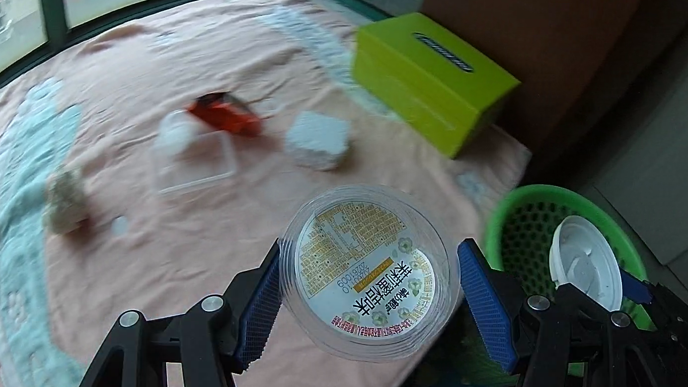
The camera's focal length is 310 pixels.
(1) Someone sees this photo reflected in a mirror. Which half, right or left, should they look at to find the red wrapper?
Solution: right
(2) If the image were cropped to keep only x >= width / 2, would the red wrapper be cut out?
Solution: yes
